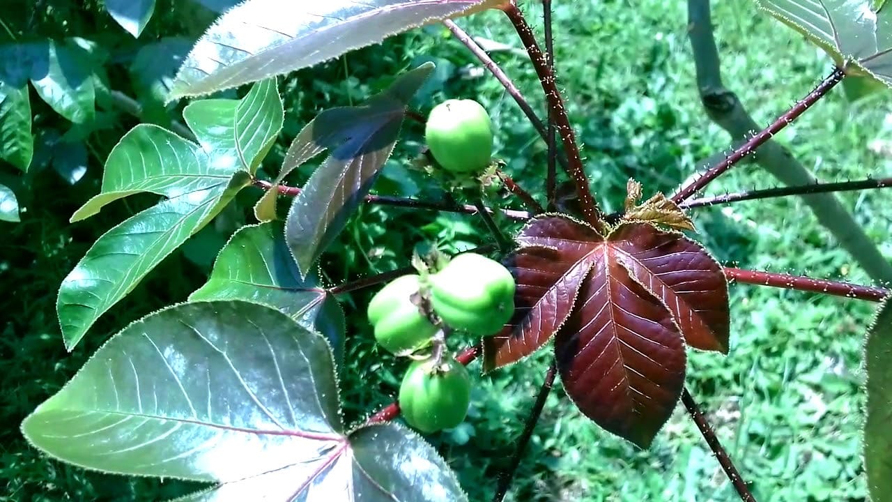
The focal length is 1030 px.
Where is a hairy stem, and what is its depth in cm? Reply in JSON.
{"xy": [405, 203], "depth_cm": 20.4}
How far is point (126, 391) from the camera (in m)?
0.167
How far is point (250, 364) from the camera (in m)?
0.169
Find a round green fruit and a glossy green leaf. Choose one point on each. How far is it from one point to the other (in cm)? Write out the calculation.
Round green fruit: pixel (474, 294), depth: about 15.3 cm
Glossy green leaf: pixel (232, 415), depth: about 17.0 cm
Difference across the image: about 4.5 cm
Depth difference = 17.0 - 15.3 = 1.7 cm
Total distance = sqrt(difference across the image^2 + depth difference^2) = sqrt(4.5^2 + 1.7^2) = 4.8 cm
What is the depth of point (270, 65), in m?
0.144
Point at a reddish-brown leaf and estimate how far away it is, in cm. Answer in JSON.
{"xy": [621, 353], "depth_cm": 16.7}
